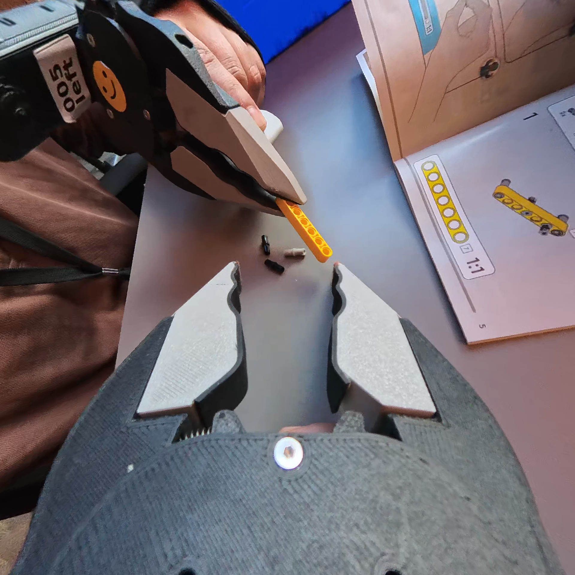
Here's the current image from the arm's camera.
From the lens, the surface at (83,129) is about 31 cm away.
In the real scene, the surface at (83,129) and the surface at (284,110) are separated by 27 cm, point to point.
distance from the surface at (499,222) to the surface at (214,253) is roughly 20 cm
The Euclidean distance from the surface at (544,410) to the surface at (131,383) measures 15 cm.
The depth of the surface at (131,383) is 7 cm.
